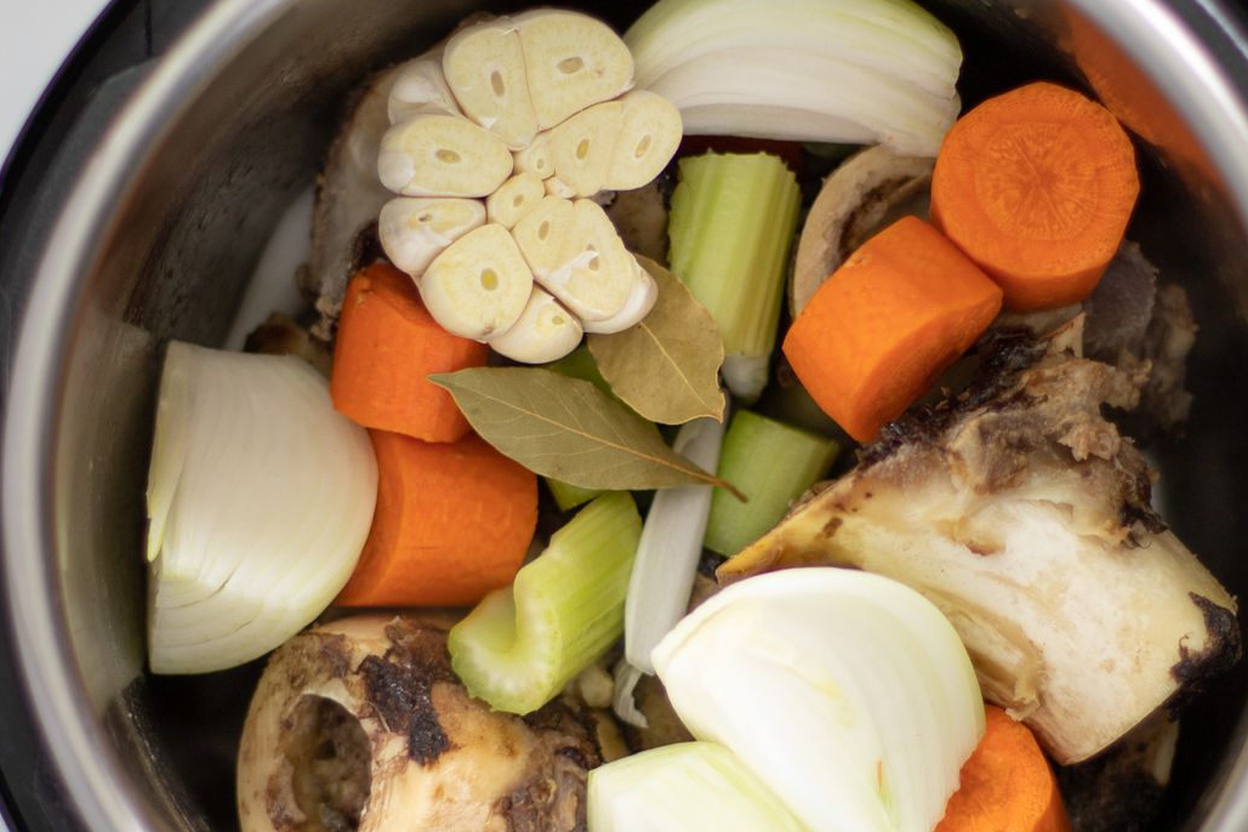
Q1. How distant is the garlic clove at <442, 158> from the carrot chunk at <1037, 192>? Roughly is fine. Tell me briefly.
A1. roughly 115mm

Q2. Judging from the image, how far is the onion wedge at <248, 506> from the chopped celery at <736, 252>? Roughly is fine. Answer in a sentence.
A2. The distance is about 107mm.

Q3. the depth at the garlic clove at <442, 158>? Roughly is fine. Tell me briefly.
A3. Roughly 358mm.

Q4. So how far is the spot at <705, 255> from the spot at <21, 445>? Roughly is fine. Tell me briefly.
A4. About 132mm.

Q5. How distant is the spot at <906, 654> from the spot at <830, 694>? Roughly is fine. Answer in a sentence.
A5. I get 17mm.

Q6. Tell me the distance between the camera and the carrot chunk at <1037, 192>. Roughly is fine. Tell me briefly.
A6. 367mm.

